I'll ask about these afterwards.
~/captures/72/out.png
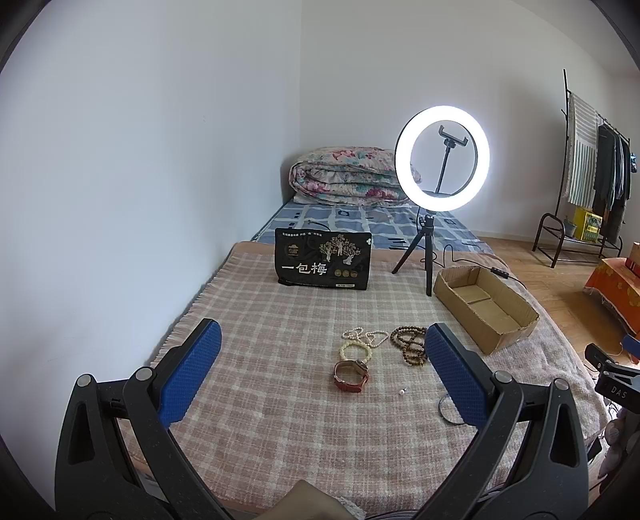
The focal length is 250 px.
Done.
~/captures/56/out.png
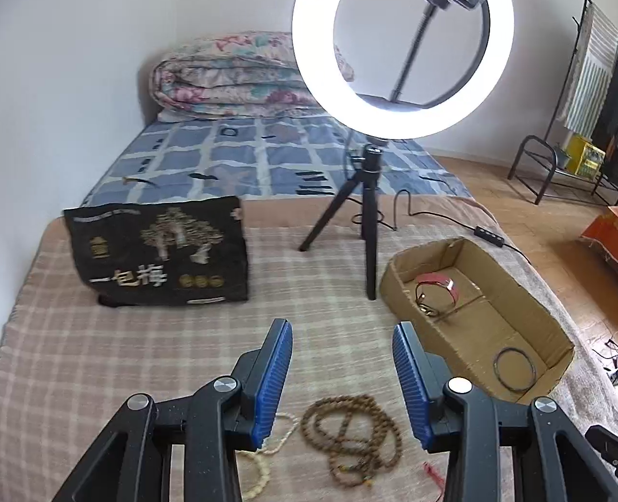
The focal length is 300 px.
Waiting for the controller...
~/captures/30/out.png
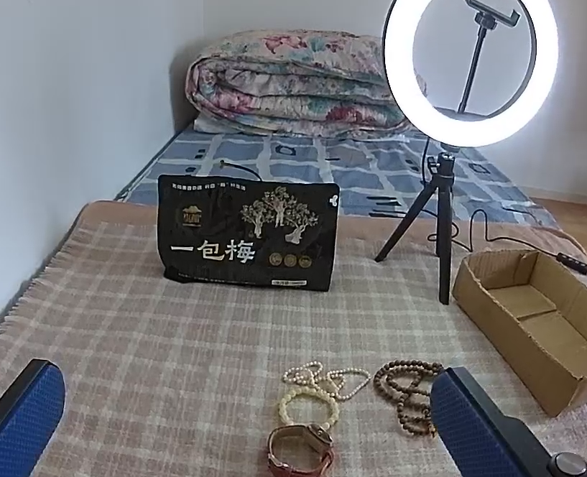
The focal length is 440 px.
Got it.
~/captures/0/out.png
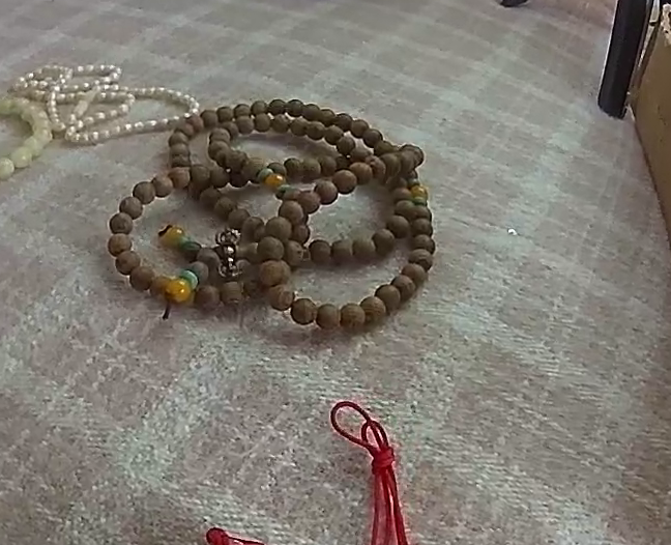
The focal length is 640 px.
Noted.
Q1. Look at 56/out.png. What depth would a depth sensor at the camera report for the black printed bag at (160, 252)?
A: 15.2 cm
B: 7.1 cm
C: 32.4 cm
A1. C

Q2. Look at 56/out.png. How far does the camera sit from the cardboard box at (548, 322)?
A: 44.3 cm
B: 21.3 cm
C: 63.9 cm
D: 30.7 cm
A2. D

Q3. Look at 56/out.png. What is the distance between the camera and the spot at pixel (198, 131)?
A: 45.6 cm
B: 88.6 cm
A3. B

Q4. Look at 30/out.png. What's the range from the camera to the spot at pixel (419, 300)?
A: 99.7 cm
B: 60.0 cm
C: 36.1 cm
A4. B

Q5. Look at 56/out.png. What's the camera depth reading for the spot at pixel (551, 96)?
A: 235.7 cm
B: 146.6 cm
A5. B

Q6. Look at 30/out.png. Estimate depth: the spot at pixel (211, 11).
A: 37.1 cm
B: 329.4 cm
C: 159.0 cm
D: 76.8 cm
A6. C

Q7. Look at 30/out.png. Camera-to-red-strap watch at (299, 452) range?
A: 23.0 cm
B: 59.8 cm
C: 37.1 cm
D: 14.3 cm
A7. C

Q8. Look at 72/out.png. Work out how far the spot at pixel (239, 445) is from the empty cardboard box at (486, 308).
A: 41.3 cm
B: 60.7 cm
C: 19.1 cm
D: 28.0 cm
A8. B

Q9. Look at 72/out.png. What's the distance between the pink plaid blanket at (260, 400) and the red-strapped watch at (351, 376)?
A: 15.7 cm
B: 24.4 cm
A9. A

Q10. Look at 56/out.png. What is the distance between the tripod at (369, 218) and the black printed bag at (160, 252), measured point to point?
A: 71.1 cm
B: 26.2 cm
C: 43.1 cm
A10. B

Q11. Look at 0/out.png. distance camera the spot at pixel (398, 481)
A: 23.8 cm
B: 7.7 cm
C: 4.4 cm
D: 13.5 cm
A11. D

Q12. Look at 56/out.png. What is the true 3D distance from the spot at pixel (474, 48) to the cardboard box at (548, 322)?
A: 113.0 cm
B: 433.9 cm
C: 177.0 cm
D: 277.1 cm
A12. C

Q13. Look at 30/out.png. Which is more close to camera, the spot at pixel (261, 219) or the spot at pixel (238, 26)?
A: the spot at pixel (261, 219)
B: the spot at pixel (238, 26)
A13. A

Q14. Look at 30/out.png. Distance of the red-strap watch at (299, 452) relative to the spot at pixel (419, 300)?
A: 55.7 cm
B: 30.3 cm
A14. B

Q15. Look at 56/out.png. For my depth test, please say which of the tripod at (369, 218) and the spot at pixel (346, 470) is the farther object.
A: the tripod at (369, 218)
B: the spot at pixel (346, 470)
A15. A

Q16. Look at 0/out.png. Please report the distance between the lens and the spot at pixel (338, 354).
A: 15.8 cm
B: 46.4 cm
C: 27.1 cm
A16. A

